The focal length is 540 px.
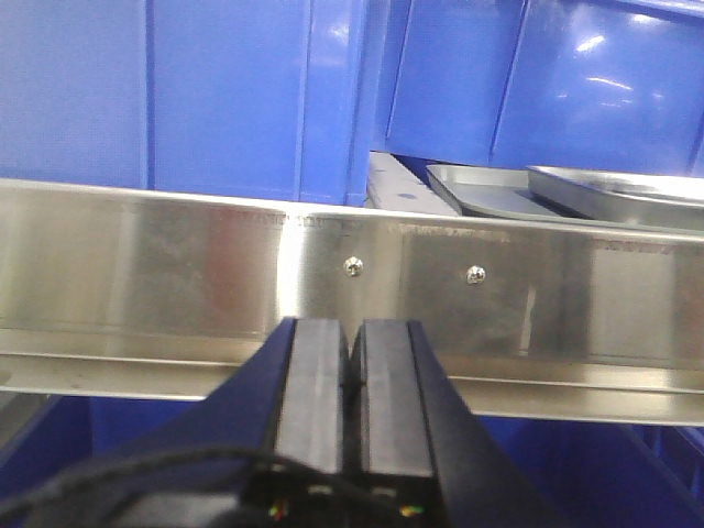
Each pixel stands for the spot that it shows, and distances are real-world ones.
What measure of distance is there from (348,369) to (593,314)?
19.5 cm

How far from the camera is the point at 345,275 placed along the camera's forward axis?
0.817 ft

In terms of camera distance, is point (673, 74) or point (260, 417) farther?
point (673, 74)

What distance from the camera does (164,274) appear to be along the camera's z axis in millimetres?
241

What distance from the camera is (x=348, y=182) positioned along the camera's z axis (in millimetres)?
282

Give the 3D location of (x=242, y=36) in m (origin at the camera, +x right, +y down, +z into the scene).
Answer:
(-0.045, -0.095, 0.256)

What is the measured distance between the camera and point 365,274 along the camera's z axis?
24.7cm

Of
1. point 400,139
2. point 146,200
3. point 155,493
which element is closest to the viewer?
point 155,493

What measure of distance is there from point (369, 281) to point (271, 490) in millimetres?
182

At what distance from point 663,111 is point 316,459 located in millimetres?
581

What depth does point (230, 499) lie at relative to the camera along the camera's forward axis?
0.199 feet

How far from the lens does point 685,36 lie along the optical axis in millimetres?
515

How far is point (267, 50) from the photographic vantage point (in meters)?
0.26

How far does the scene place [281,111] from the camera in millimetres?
268

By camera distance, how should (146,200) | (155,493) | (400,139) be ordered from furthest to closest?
(400,139), (146,200), (155,493)

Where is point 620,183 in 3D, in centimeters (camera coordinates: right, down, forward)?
(24.2, -4.9, 46.9)

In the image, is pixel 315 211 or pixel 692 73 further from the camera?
pixel 692 73

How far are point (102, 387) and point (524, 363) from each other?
7.74 inches

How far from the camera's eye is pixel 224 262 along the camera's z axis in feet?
0.80

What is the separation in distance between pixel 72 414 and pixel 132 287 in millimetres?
653

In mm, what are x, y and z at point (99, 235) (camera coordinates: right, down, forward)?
(-104, -2, 238)

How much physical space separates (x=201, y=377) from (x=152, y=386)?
0.02 m

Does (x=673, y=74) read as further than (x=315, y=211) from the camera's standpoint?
Yes
